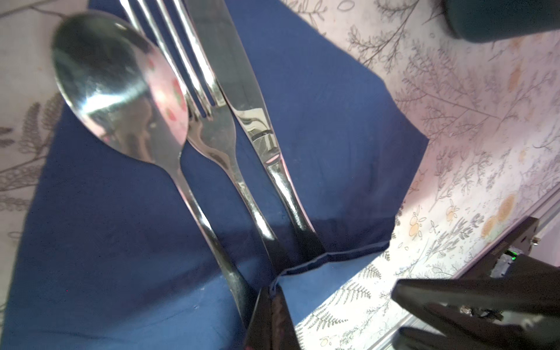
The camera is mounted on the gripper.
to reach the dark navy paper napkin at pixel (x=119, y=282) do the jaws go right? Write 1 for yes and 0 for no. 0
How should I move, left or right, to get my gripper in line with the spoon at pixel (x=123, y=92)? Left, no doubt.
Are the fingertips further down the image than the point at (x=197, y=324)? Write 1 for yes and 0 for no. 0.
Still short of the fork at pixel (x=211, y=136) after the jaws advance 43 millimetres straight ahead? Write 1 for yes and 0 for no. 0
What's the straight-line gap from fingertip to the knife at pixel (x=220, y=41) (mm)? That's about 109 millimetres.
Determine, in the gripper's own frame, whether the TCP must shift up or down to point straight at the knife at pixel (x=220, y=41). In the gripper frame, the vertical direction toward the knife at pixel (x=220, y=41) is up.
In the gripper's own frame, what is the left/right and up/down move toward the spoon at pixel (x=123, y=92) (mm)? Shift 49 millimetres to the left and 84 millimetres up.
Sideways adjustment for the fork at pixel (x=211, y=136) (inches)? 1.1 inches to the left.
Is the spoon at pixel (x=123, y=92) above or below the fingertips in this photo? In the photo, the spoon at pixel (x=123, y=92) is above the fingertips.
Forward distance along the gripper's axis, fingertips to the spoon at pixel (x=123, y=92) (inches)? It's 0.4 inches.
